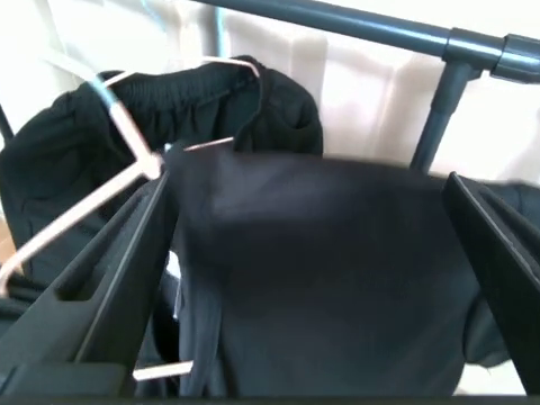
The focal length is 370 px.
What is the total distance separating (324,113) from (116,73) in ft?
1.13

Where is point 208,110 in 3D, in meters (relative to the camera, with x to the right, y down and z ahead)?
(-0.094, -0.141, 0.561)

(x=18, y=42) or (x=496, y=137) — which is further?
(x=18, y=42)

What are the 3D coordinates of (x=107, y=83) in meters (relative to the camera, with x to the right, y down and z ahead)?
(-0.253, -0.185, 0.572)

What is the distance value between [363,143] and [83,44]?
1.688 feet

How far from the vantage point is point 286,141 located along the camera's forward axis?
0.57 meters

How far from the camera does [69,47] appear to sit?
25.73 inches

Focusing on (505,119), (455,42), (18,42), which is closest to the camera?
(455,42)

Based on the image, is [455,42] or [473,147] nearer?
[455,42]

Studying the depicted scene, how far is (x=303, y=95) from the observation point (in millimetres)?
553

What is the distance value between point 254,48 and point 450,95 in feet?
1.06

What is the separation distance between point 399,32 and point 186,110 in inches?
13.57

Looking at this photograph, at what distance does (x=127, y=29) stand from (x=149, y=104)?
0.12m

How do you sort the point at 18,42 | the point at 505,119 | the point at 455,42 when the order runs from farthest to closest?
the point at 18,42 > the point at 505,119 > the point at 455,42

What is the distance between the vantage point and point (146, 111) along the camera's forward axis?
0.58m

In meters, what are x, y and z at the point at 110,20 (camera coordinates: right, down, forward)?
(-0.253, -0.289, 0.582)

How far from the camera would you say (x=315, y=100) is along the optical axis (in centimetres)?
58.6

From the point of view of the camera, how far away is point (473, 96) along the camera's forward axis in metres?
0.48

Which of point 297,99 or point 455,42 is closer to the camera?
point 455,42

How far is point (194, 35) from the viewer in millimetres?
567

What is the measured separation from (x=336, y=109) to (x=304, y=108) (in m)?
0.07

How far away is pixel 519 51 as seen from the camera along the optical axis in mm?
299

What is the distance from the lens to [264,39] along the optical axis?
0.54 meters
